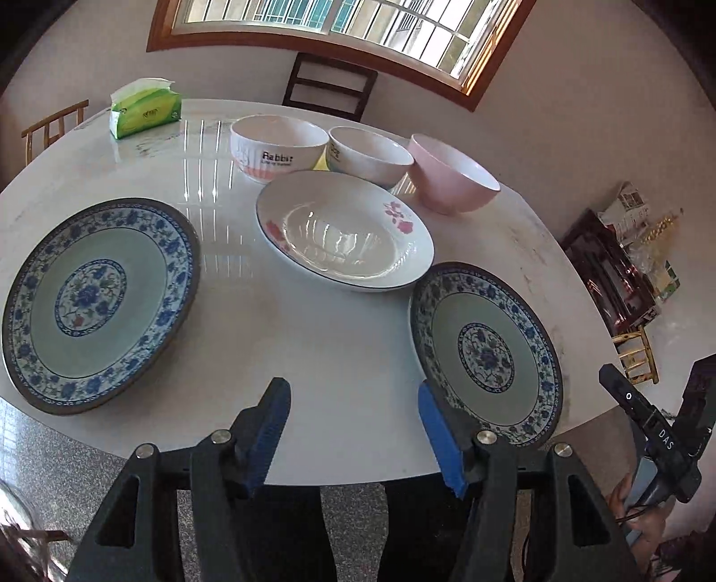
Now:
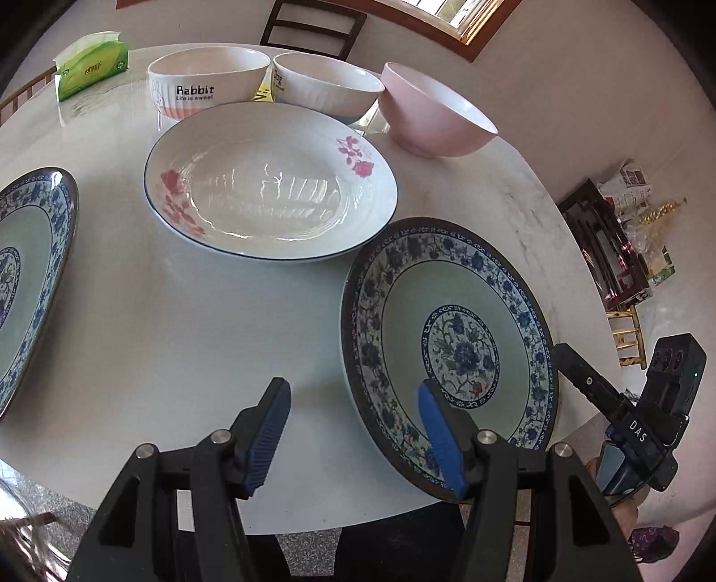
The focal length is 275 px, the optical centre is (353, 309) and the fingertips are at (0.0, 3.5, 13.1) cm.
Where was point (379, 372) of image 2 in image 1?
[434, 362]
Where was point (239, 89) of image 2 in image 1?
[310, 160]
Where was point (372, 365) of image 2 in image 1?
[430, 357]
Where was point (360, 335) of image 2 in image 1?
[421, 338]
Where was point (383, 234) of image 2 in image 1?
[427, 274]
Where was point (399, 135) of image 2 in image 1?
[424, 196]
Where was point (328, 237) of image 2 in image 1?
[391, 276]
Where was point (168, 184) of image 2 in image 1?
[272, 232]
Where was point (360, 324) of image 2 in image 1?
[421, 332]
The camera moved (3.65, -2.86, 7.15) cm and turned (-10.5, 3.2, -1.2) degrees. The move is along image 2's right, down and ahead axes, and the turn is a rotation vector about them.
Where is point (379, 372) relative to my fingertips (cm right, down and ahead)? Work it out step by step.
In image 1: (434, 362)
Lens distortion: small
With the camera's turn undone = (434, 362) rotated by (10.5, -3.2, 1.2) degrees = (416, 312)
Parallax in y = 312 - 372 = -60 px
Pixels from centre = 312 - 309 = 3 px
Depth = (focal length * move down - pixels from centre * move ahead) / parallax = (275 * (-2.86) - 3 * 7.15) / (-60) = (-786.5 - 21.45) / (-60) = -807.95 / (-60) = 13.5 cm
Right of the camera = (x - centre x) * depth / focal length = (379 - 353) * 13.5 / 275 = 1.3 cm
Down from the camera = (y - centre y) * depth / focal length = (372 - 309) * 13.5 / 275 = 3.1 cm
From the fingertips = (right, down, depth) - fingertips = (1.3, 3.1, 13.5) - (0.0, 3.5, 13.1) = (1.3, -0.4, 0.4) cm
If I closed now, would that point be between the fingertips? maybe
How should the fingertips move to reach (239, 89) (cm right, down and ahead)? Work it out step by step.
In image 1: (310, 160)
Lens distortion: too large to triangulate
Depth ≈ 15.4 cm
Right of the camera ≈ -9.2 cm
Down from the camera ≈ -17.7 cm
From the fingertips = (right, down, depth) - fingertips = (-9.2, -17.7, 15.4) - (0.0, 3.5, 13.1) = (-9.2, -21.2, 2.3) cm
If I closed now, would that point be between the fingertips? no
